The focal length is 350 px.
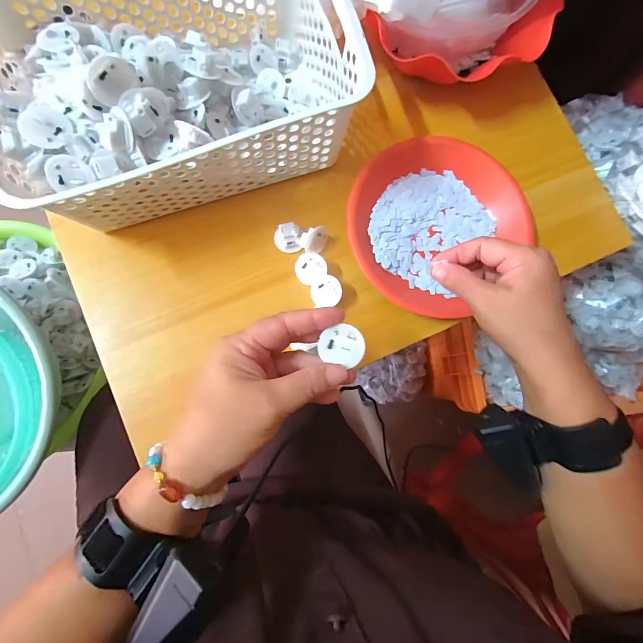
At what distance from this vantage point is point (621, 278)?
51.0 cm

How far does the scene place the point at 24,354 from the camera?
1.270 ft

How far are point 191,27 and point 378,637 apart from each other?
525 millimetres

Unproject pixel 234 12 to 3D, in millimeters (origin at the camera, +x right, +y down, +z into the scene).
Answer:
(-91, -324, 372)

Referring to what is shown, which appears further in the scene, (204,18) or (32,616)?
(204,18)

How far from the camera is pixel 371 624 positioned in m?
0.19

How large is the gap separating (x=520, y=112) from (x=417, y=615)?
20.19 inches

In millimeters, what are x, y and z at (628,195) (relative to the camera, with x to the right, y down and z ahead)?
(353, -145, 407)

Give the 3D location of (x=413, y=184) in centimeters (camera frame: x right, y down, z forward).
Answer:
(10.3, -15.3, 39.6)

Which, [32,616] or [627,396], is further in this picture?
[627,396]

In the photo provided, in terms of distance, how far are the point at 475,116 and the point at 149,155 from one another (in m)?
0.37

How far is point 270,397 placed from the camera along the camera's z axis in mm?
218

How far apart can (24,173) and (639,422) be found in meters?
1.07

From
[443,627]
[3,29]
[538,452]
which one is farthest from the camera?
[3,29]

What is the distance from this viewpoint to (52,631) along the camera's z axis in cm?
19.3

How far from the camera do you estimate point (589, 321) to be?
0.53 m

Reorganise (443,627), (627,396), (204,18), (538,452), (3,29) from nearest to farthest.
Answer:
1. (443,627)
2. (538,452)
3. (3,29)
4. (204,18)
5. (627,396)

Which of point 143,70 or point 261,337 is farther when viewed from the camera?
point 143,70

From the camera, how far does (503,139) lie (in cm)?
43.2

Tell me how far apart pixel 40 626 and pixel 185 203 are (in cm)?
32.8

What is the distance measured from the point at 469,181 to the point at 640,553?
35.8cm

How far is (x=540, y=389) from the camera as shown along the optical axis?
260mm

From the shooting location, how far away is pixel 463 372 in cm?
65.3
